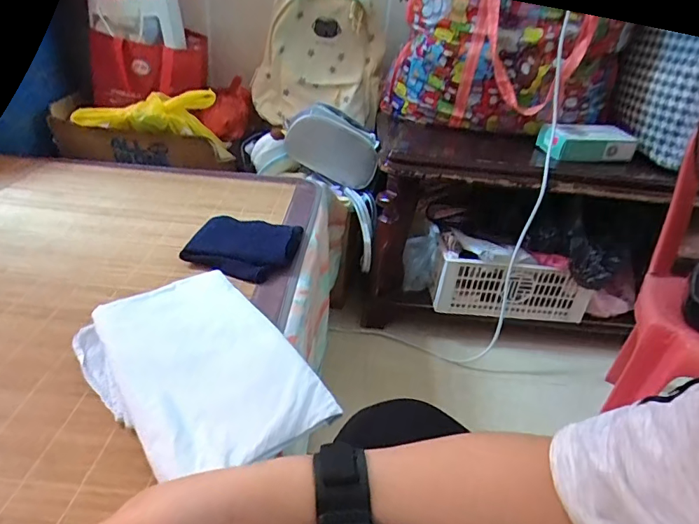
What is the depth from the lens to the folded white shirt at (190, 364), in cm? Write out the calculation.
Edge pixels: (136, 294), (258, 461)
Actual span across the line of sight ≈ 22.7 cm
Apparent span = √((258 − 136)² + (461 − 294)²) = 207 px
Focal length ≈ 470 px
Distance = focal length × actual span ÷ apparent span = 470 × 22.7 ÷ 207 = 51.5 cm
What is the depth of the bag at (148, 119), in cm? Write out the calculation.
Edge pixels: (70, 120), (223, 143)
Actual span across the line of sight ≈ 32.2 cm
Apparent span = √((223 − 70)² + (143 − 120)²) = 155 px
Distance = focal length × actual span ÷ apparent span = 470 × 32.2 ÷ 155 = 97.6 cm
